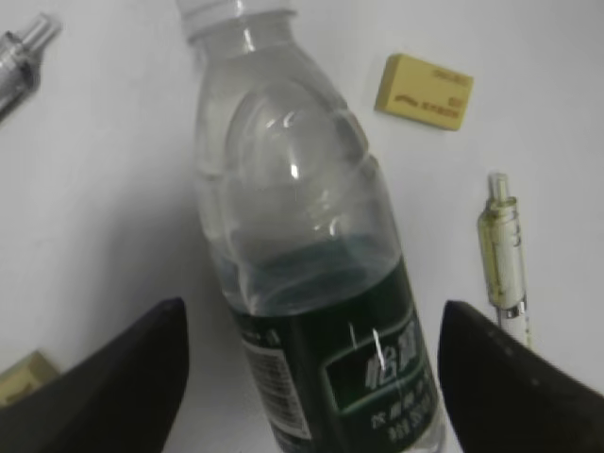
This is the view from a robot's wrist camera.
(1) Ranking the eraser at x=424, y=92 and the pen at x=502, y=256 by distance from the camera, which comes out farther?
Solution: the pen
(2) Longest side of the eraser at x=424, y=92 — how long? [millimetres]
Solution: 32 mm
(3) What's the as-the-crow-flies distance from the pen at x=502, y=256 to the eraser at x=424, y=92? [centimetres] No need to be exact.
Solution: 8 cm
